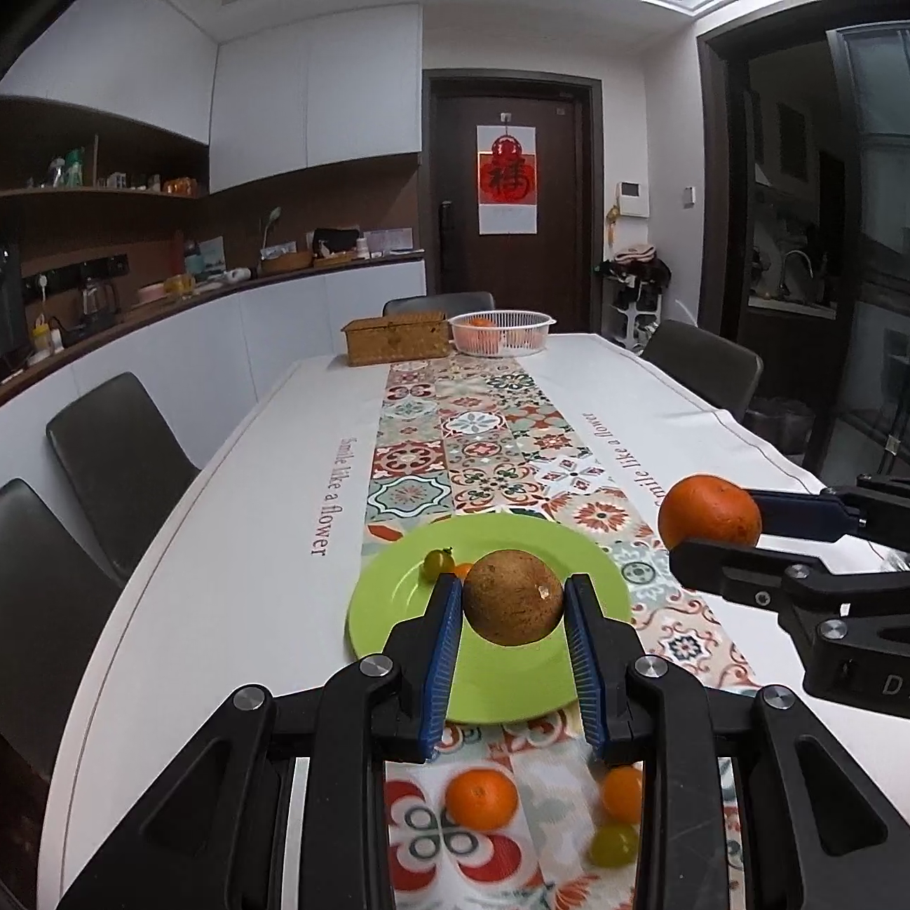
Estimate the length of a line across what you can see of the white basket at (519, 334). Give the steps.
Physical size ≈ 22.9 cm
Edge pixels: (452, 333), (547, 333)
Size in pixels = 547 - 452 = 95 px
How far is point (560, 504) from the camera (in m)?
0.461
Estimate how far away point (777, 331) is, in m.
1.898
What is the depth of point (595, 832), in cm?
17.7
